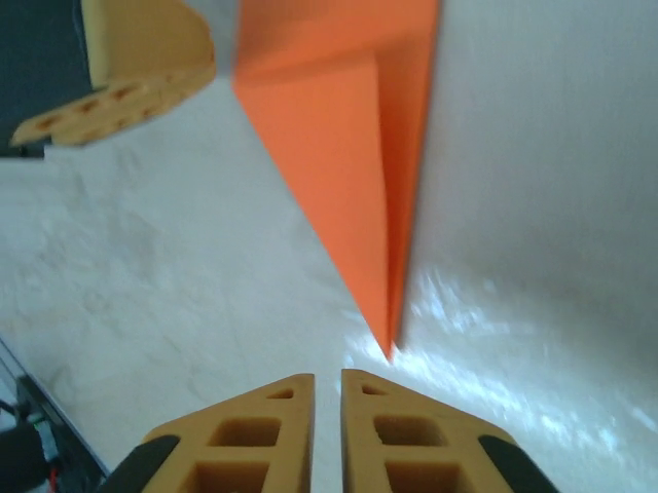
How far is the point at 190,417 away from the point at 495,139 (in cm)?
10.5

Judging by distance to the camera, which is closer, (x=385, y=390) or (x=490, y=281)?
(x=385, y=390)

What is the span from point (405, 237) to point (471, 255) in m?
0.02

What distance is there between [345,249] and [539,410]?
80 millimetres

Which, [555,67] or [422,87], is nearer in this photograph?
[555,67]

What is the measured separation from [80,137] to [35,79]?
0.04m

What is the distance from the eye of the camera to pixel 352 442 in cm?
6.3

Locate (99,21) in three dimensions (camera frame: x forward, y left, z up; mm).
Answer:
(105, 60, 59)

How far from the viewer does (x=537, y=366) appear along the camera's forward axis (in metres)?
0.12

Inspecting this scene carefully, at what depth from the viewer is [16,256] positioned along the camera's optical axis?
1.461ft

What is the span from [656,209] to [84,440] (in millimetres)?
444

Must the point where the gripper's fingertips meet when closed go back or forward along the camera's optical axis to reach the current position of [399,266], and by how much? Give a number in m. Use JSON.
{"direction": "forward", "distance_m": 0.046}

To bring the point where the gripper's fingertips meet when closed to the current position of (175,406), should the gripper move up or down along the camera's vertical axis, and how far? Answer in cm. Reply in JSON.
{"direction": "down", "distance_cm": 6.7}

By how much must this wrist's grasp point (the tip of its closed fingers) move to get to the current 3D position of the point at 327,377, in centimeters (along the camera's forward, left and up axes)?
(7.3, 0.0, -2.1)

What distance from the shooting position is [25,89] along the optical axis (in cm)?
10.3

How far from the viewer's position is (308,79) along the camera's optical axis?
0.515ft

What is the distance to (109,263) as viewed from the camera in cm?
29.1

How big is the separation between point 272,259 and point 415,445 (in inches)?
4.68

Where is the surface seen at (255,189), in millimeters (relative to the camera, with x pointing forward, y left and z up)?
(184, 32, 25)

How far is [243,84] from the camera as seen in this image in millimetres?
182

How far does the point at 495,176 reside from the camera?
0.12 meters

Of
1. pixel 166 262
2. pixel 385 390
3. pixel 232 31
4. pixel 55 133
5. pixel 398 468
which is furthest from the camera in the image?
pixel 166 262

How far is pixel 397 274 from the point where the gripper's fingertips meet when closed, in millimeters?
57

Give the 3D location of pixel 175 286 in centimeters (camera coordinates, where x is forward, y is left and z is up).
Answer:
(23.6, 8.8, -2.5)

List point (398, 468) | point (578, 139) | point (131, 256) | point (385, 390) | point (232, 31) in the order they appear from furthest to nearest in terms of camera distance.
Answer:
point (131, 256)
point (232, 31)
point (578, 139)
point (385, 390)
point (398, 468)

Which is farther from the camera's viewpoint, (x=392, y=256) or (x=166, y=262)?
(x=166, y=262)

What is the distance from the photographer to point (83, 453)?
1.185 ft
